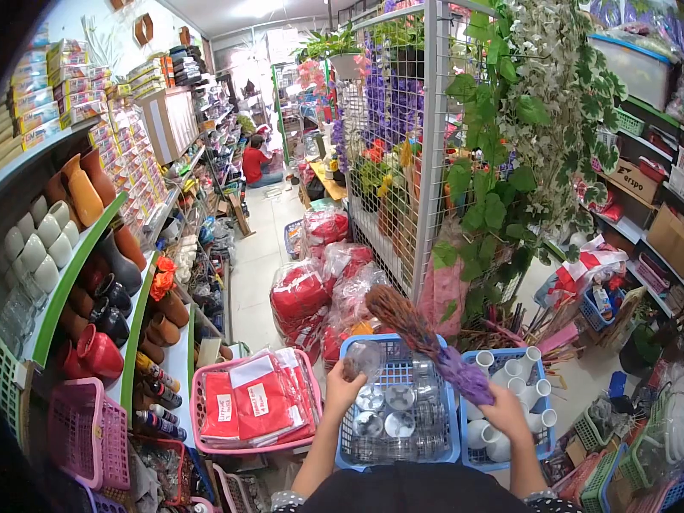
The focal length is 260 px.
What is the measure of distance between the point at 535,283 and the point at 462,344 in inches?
50.11

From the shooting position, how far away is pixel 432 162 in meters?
0.62

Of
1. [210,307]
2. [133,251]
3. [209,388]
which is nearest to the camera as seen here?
[209,388]

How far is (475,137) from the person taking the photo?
1.765 feet

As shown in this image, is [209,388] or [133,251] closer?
[209,388]

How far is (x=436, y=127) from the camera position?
560 mm

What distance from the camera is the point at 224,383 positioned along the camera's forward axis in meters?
0.76

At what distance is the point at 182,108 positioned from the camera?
71.21 inches

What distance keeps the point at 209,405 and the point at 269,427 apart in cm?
27.7

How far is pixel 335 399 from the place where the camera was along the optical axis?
430mm

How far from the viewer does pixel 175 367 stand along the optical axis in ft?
3.36

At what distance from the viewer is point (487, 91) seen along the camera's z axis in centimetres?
44.2

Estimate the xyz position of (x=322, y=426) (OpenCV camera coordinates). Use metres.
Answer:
(-0.043, 0.306, 0.401)

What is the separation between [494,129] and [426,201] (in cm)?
28.2

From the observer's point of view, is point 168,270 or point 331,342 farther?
point 331,342

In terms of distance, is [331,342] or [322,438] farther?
[331,342]

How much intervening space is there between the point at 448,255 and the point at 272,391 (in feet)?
2.19

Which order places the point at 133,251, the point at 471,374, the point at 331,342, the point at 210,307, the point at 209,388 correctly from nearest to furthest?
the point at 471,374, the point at 209,388, the point at 133,251, the point at 331,342, the point at 210,307

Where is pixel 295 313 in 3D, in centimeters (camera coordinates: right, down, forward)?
(-28.1, 33.9, 152.5)

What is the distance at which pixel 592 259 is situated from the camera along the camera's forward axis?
1.20 metres

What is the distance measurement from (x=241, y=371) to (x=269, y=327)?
1.46 m

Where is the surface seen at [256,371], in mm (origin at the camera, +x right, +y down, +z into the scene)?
(-277, 360, 740)

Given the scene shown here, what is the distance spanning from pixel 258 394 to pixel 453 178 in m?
0.83
